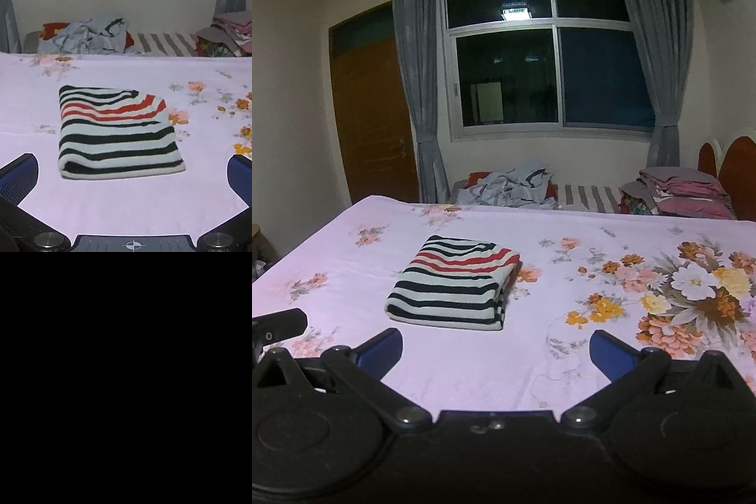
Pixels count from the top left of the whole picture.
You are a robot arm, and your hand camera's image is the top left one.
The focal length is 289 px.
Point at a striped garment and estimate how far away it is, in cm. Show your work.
Pixel: (117, 131)
Endpoints: (59, 132), (174, 132)
Apparent size = 174 - 59 = 115 px
Actual size ~ 20.8 cm
Distance from the camera = focal length * actual size / apparent size = 289 * 20.8 / 115 = 52.3 cm
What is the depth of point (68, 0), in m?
2.204
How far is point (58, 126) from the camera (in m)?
0.603
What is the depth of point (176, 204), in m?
0.422
